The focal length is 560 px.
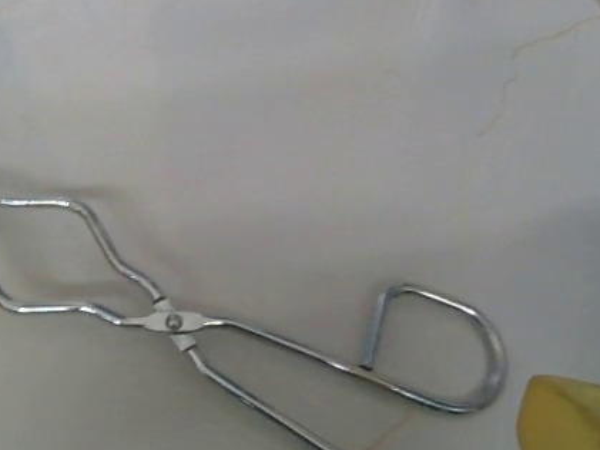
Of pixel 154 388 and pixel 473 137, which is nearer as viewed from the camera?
pixel 154 388

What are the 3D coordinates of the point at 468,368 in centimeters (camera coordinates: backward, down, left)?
(-19.3, 4.7, -5.5)

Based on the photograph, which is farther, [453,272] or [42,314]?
[453,272]

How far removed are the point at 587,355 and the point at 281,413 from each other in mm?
107

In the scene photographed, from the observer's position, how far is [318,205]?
0.224m

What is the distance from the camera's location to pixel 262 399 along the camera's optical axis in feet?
0.593

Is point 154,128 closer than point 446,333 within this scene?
No

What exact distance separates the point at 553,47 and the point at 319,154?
14.4cm

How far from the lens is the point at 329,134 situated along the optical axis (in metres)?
0.245

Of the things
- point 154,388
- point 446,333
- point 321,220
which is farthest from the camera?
point 321,220

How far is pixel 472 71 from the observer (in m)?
0.277

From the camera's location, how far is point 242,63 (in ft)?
0.867

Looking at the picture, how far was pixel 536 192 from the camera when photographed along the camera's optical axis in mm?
239

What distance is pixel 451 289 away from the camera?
0.210m

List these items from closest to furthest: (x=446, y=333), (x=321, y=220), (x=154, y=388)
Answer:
(x=154, y=388)
(x=446, y=333)
(x=321, y=220)

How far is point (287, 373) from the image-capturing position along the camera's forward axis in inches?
7.32

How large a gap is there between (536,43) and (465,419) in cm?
19.9

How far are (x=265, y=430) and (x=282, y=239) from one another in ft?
0.229

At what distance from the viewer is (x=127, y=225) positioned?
20.9 centimetres

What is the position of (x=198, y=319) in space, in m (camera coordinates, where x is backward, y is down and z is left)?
(-0.190, 0.032, 0.035)

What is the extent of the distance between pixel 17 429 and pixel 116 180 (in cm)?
9.9

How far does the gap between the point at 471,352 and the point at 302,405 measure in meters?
0.060

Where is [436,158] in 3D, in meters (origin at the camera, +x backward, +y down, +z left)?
(-0.244, -0.028, -0.057)
